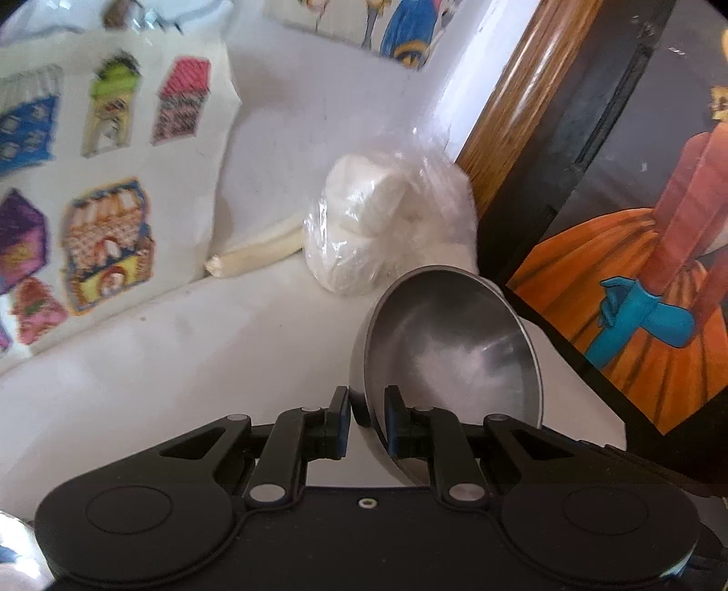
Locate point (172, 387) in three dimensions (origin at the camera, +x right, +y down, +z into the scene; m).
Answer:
(-0.143, 0.054, 0.217)

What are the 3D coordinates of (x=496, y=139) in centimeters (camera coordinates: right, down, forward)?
(17.8, -24.0, 40.3)

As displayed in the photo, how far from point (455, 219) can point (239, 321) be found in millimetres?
216

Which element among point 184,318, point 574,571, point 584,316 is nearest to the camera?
point 574,571

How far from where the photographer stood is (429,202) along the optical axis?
11.52 inches

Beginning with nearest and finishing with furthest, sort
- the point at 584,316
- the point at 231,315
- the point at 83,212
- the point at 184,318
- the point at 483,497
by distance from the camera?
the point at 483,497 → the point at 83,212 → the point at 184,318 → the point at 231,315 → the point at 584,316

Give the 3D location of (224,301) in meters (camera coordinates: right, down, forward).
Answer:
(-0.128, -0.011, 0.287)

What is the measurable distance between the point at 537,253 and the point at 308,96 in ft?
1.87

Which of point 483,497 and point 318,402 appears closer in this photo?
point 483,497

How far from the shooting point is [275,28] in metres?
0.17

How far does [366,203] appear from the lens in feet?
0.93

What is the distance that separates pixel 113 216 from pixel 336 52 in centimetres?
22.7

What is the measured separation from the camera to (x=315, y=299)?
33.7cm

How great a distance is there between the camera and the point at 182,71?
0.15m

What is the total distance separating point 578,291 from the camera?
0.62 meters

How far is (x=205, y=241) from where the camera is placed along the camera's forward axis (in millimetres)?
276

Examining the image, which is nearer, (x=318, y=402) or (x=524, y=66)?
(x=318, y=402)

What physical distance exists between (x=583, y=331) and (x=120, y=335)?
2.598 feet

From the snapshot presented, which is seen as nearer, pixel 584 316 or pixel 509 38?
pixel 509 38

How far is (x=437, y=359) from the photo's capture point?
18.1 cm

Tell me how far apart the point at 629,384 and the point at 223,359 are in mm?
810

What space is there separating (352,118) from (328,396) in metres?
0.28

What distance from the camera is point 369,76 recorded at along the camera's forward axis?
287mm
